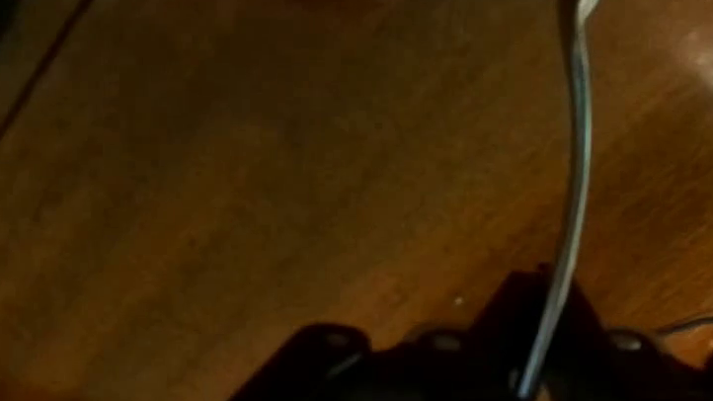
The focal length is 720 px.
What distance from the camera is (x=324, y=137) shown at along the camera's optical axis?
199 mm

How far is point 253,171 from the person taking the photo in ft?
0.65

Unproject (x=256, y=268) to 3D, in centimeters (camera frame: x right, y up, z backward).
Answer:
(-3.1, -2.1, -22.6)

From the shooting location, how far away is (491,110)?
21.3cm

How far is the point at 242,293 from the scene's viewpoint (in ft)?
0.76

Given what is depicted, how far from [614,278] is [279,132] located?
18.3 cm

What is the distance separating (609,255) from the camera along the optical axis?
29.4cm

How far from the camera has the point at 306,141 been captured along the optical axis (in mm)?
198

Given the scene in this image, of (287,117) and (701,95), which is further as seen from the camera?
(701,95)

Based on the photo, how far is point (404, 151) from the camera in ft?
0.70

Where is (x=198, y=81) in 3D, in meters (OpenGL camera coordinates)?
(-0.037, 0.028, -0.174)

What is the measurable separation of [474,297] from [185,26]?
16.3cm

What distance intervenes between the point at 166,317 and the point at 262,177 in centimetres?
6.0

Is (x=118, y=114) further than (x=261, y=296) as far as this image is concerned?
No

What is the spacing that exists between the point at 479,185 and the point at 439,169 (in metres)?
0.02

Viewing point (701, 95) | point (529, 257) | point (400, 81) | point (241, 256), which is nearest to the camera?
point (400, 81)

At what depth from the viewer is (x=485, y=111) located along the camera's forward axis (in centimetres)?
21.2

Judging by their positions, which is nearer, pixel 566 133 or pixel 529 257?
pixel 566 133

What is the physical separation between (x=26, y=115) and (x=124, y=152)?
0.078ft

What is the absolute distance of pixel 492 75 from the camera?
8.03 inches

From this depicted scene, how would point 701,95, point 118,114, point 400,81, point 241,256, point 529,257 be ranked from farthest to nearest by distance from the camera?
1. point 529,257
2. point 701,95
3. point 241,256
4. point 400,81
5. point 118,114

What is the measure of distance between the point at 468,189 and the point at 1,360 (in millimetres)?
151

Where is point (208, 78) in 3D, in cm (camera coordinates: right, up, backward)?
(-3.5, 2.9, -17.4)
